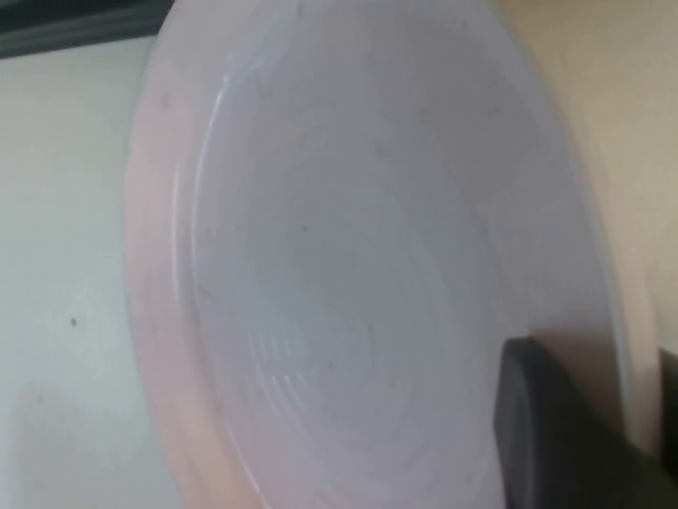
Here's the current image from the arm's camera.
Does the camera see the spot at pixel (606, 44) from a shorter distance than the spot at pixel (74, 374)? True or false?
true

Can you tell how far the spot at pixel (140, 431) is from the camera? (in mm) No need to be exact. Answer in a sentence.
The range from the camera to the spot at pixel (140, 431) is 264 millimetres.

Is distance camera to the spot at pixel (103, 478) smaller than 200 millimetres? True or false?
false

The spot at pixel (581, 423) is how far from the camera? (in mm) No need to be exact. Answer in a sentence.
The camera is separated from the spot at pixel (581, 423) by 83 millimetres.

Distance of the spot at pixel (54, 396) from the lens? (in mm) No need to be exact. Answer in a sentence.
The depth of the spot at pixel (54, 396) is 291 millimetres.

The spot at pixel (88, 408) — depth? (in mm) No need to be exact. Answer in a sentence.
From the lens, the spot at pixel (88, 408) is about 280 millimetres away.

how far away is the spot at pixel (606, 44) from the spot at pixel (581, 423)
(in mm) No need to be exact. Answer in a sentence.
The direct distance between the spot at pixel (581, 423) and the spot at pixel (606, 44) works out to 111 millimetres.

